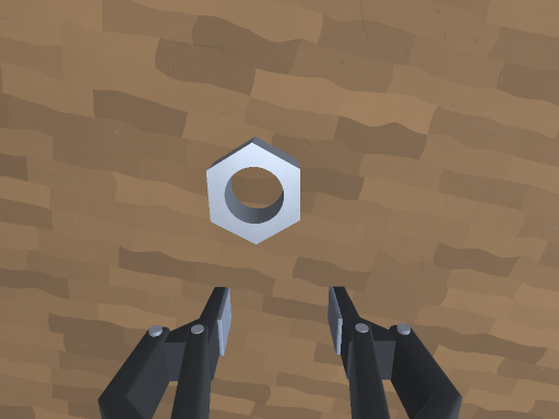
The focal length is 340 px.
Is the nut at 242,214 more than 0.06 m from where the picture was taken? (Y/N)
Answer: Y
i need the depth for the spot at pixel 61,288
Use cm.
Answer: 18.0 cm
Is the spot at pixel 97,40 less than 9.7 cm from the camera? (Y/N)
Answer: N
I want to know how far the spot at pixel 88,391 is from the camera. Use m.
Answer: 0.203 m
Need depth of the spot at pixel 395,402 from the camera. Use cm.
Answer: 20.6 cm
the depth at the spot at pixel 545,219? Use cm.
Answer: 16.7 cm
